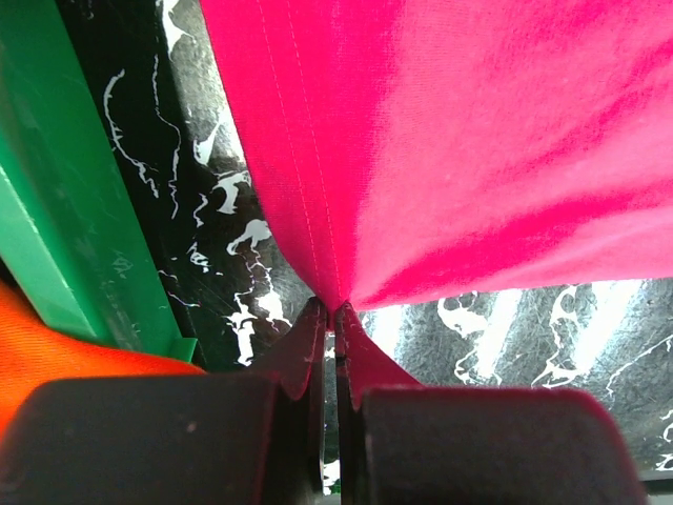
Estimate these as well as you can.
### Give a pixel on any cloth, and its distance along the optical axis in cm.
(442,127), 13 cm

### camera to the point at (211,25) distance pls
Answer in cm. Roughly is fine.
approx. 11 cm

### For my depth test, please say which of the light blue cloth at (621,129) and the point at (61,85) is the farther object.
light blue cloth not found

